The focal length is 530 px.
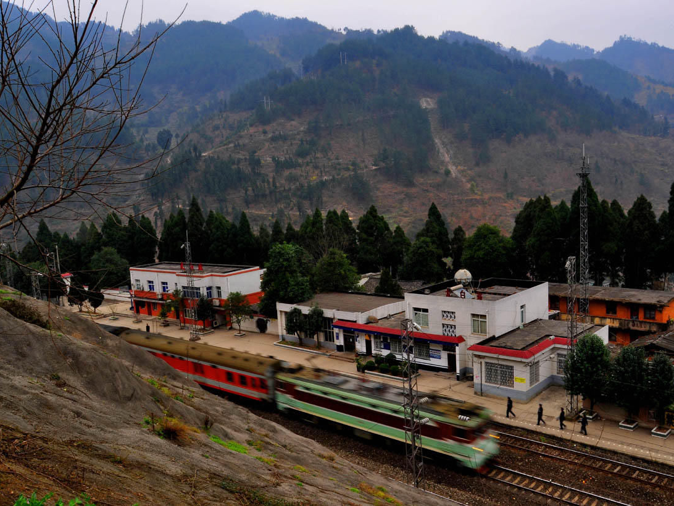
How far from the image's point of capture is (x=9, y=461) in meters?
6.58

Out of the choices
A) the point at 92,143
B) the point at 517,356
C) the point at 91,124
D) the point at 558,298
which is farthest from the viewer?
the point at 558,298

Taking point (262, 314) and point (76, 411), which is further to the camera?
point (262, 314)

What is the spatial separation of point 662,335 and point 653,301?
5.34 metres

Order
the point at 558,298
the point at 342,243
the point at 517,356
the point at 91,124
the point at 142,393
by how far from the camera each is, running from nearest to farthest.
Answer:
the point at 91,124 → the point at 142,393 → the point at 517,356 → the point at 558,298 → the point at 342,243

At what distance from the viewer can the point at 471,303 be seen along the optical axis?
28897mm

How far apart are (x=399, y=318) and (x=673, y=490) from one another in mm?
19517

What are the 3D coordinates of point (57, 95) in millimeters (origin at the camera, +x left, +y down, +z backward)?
(2587, -1460, -5026)

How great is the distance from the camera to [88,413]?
366 inches

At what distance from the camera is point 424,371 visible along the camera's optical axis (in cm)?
3043

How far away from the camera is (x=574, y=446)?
20.2 m

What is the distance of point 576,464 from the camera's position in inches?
733

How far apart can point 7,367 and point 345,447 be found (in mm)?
13861

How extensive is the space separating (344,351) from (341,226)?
24.0 m

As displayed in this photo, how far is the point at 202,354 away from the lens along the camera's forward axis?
26806 mm

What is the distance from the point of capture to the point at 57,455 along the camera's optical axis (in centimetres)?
723

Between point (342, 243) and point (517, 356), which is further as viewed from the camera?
point (342, 243)

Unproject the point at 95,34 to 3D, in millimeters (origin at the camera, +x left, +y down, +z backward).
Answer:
(2268, -2049, -5080)

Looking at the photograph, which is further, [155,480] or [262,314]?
[262,314]

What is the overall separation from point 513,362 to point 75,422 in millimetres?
21135

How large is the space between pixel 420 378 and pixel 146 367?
665 inches

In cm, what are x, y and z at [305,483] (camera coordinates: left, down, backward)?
(59, 433, -999)

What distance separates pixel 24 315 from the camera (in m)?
13.0
